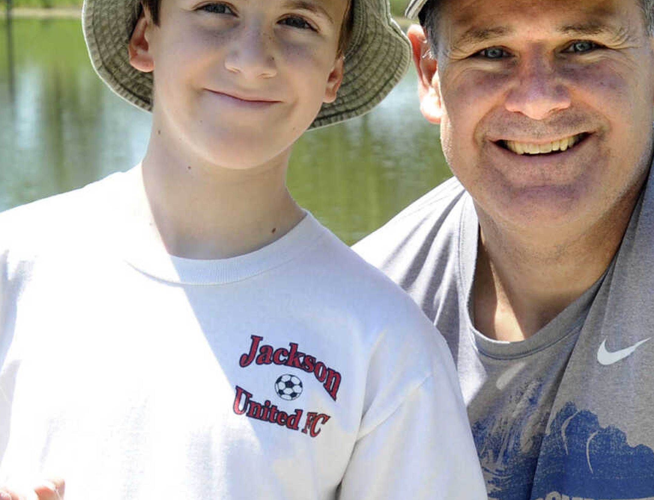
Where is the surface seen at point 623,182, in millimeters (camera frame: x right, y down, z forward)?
(514, -116, 2151)

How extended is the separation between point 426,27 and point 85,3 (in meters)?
0.62

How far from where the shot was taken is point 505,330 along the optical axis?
7.52 feet

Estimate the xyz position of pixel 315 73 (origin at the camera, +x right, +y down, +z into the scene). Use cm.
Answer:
(-2, -27, 189)

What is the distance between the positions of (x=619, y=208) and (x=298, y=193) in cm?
744

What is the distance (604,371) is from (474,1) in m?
0.68

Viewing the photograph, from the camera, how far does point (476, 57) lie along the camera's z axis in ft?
7.20

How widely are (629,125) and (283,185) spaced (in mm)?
629

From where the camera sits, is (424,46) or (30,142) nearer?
(424,46)

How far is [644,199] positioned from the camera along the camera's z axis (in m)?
2.17

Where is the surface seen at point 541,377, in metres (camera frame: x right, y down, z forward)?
(0.38, 0.23, 2.19)

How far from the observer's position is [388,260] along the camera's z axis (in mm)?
2468

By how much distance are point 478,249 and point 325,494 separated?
0.73 m

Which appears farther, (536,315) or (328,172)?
(328,172)

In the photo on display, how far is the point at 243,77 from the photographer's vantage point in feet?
5.93

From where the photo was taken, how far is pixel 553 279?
2230 mm

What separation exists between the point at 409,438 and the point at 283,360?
213mm

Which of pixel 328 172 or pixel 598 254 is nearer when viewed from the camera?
pixel 598 254

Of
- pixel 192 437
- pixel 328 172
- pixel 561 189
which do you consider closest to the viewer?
pixel 192 437

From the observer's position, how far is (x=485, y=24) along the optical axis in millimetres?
2151

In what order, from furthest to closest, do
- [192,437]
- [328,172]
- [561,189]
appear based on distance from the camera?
[328,172]
[561,189]
[192,437]

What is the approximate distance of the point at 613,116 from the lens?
2140 mm

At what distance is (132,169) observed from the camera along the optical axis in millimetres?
2006
